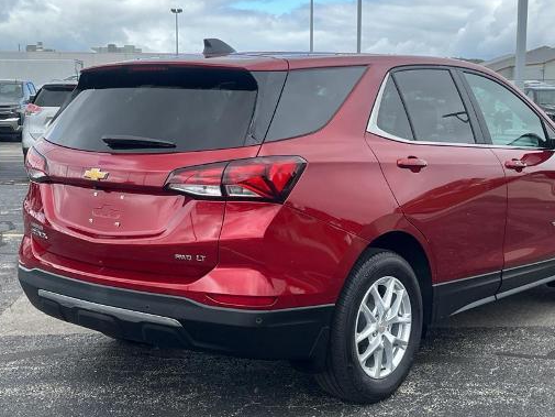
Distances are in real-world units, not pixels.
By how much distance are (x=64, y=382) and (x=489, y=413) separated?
2.21 m

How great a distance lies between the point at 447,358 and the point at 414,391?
0.61 meters

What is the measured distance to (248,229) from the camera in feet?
11.0

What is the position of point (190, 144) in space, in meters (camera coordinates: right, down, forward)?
(-0.38, -0.28, 3.52)

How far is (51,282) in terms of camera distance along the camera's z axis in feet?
12.8

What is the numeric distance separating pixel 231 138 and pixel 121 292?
85 centimetres

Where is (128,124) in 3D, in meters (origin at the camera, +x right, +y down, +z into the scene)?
(-0.71, -0.40, 3.79)

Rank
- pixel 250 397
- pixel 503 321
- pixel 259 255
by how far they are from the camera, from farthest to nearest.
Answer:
pixel 503 321 → pixel 250 397 → pixel 259 255

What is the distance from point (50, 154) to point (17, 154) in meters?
16.6

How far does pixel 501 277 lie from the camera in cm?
472

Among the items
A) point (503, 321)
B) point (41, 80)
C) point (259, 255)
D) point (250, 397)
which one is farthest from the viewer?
point (41, 80)

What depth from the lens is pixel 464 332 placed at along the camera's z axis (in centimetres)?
517

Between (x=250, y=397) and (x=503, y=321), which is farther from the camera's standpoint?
(x=503, y=321)

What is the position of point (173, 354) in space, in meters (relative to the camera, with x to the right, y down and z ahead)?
(-0.62, 0.86, 4.72)

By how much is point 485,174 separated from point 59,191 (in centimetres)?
232

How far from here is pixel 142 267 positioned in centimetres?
355

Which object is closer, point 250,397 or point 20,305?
point 250,397

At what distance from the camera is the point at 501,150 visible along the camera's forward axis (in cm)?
475

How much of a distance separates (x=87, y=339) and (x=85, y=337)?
0.05 meters

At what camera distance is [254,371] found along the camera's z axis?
4441mm

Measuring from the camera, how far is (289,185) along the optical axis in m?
3.43

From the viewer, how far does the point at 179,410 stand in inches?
153
